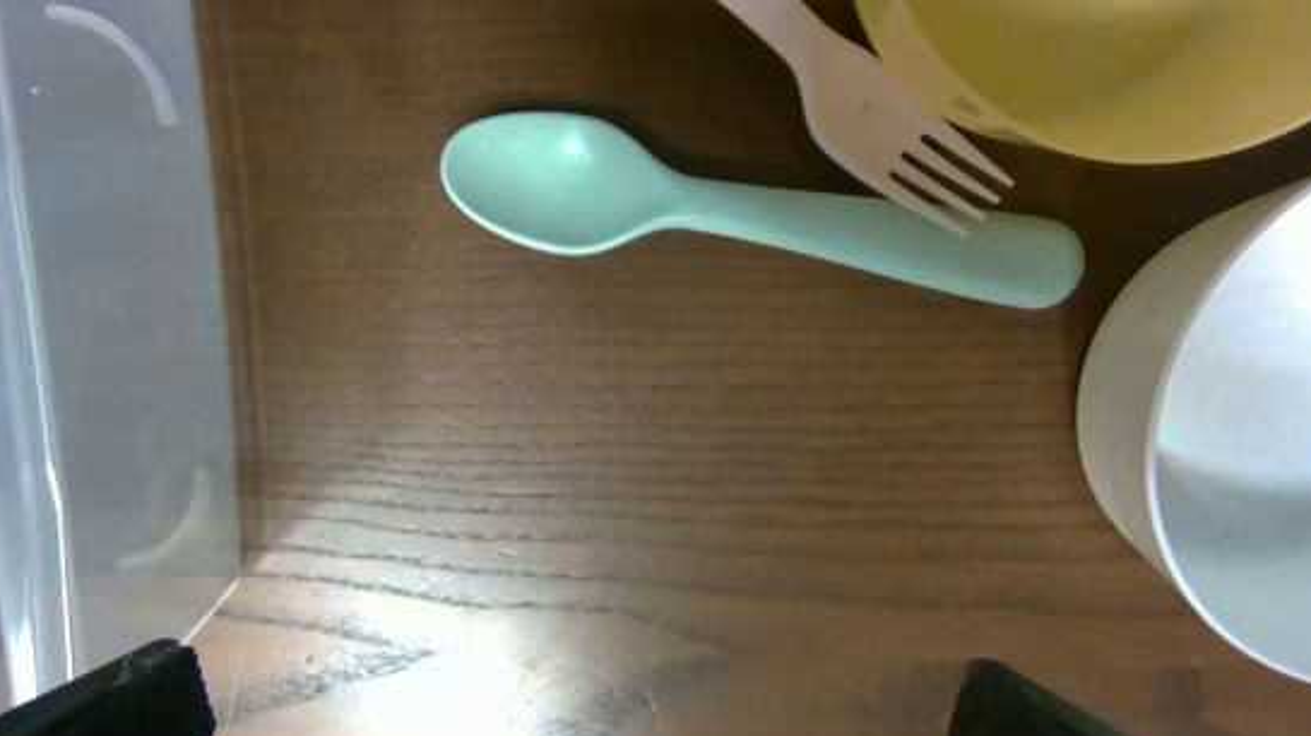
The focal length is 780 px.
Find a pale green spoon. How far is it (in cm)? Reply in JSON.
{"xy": [556, 181], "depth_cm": 19.0}
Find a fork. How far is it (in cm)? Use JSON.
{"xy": [876, 131], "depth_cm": 18.9}
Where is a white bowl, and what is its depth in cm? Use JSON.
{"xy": [1213, 371], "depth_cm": 20.1}
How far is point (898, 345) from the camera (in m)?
0.20
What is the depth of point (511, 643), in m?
0.22
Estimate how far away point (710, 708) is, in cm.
22.6
